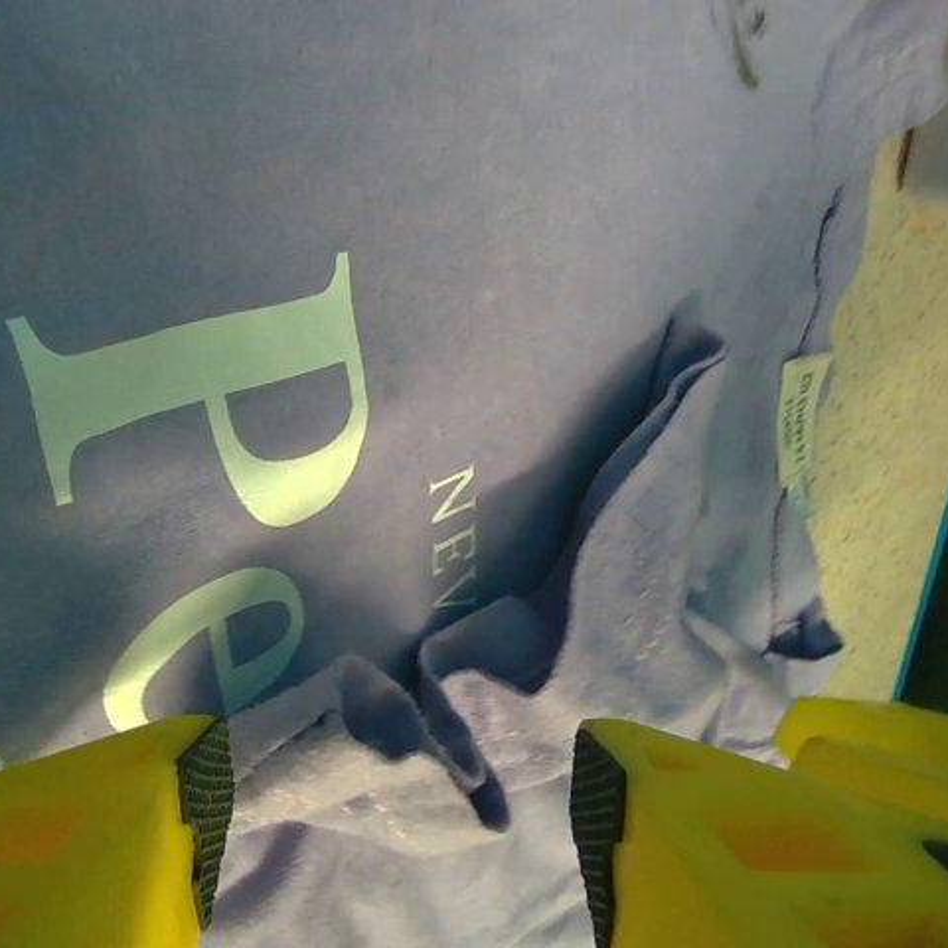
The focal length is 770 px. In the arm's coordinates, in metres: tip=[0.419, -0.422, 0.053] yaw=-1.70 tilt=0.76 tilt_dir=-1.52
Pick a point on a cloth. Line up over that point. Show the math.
Cloth: pixel (289, 366)
Where the gripper would land: (256, 651)
Offset right in the picture ≈ 0.008 m
Offset up in the picture ≈ 0.042 m
Picture right, in the arm's axes = (cos(yaw), sin(yaw)) = (cos(-1.70), sin(-1.70)) = (-0.129, -0.992)
Picture up, in the arm's axes = (-sin(yaw), cos(yaw)) = (0.992, -0.129)
Move = offset right × picture right + offset up × picture up = 0.008 × (-0.129, -0.992) + 0.042 × (0.992, -0.129) = (0.041, -0.013) m
Target = tip + move = (0.419, -0.422) + (0.041, -0.013) = (0.460, -0.435) m
Distance to move = √(0.041² + (-0.013)²) = 0.043 m
Already lined up (within 0.02 m)? 0.043 ≥ 0.02, so no
